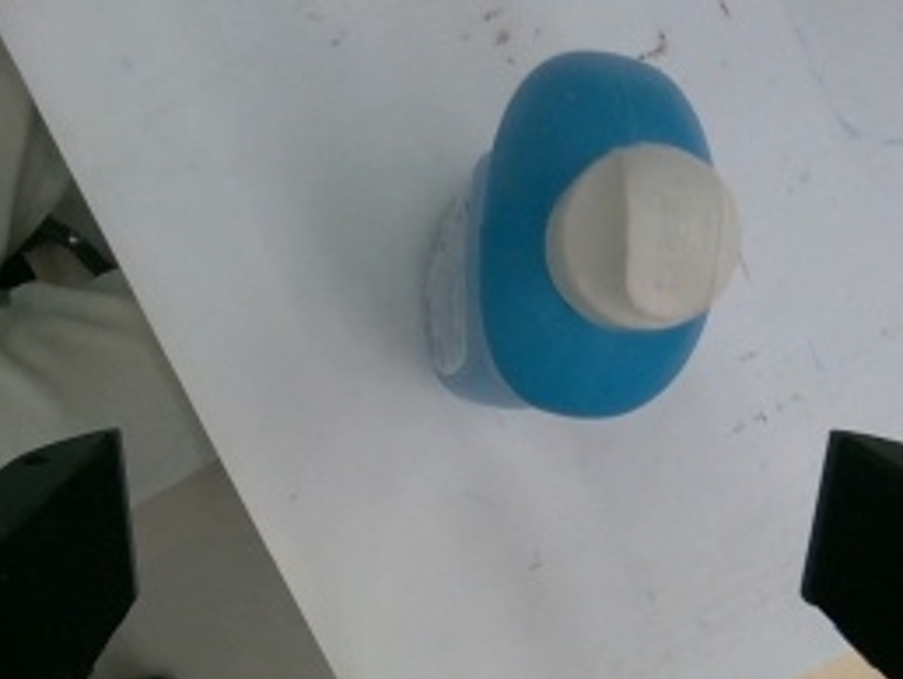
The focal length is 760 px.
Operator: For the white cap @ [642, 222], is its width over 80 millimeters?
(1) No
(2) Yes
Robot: 1
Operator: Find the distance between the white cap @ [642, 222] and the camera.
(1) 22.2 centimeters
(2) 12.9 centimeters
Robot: 2
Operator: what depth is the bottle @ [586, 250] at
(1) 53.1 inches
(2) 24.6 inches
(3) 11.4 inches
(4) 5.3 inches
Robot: 4
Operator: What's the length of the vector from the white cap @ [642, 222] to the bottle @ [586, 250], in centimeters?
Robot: 1.1 centimeters
